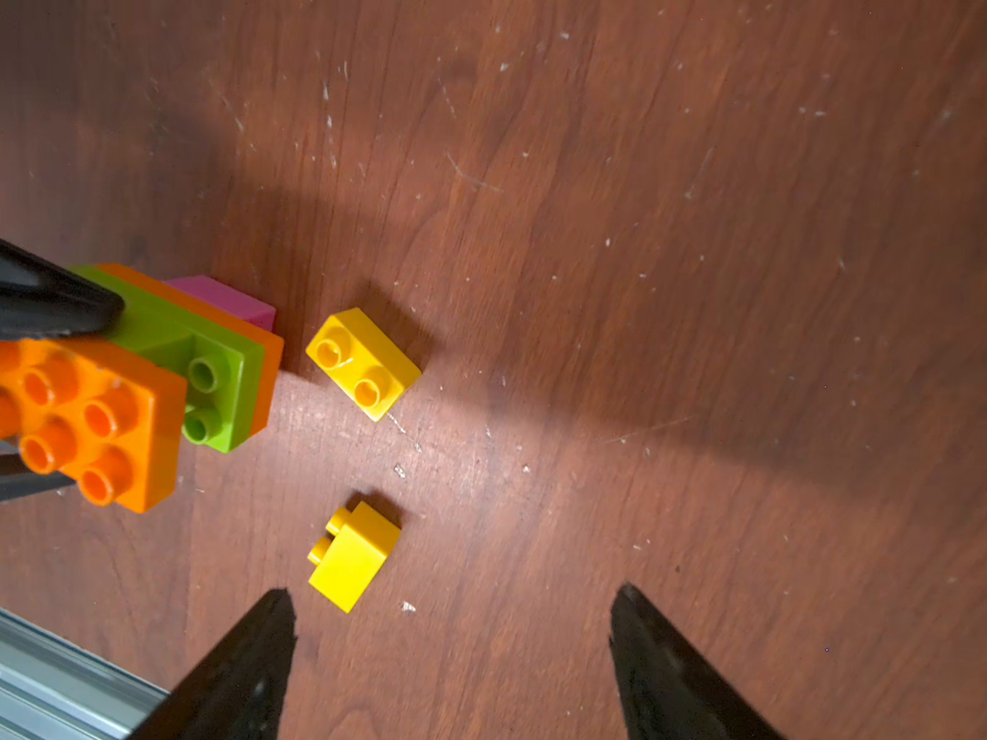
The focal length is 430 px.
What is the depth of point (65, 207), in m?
0.16
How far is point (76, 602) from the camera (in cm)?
21.7
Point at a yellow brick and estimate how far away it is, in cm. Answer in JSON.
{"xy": [350, 349], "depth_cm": 12.9}
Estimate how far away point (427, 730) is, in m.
0.18
